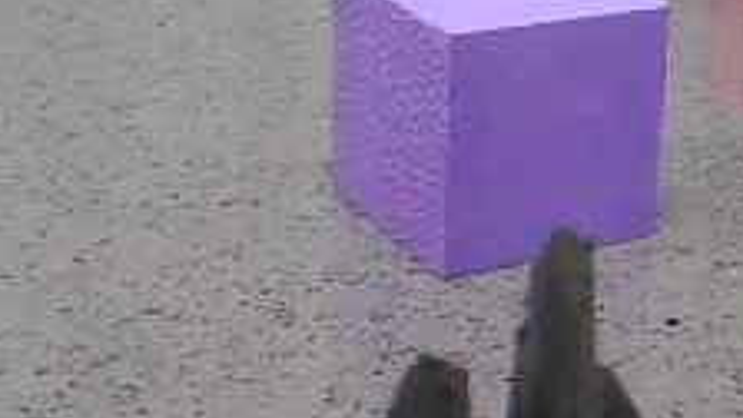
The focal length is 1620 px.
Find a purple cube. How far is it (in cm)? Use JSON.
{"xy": [499, 71], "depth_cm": 35.9}
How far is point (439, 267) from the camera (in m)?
0.371
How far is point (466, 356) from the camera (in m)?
0.339
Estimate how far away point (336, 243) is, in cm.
38.8
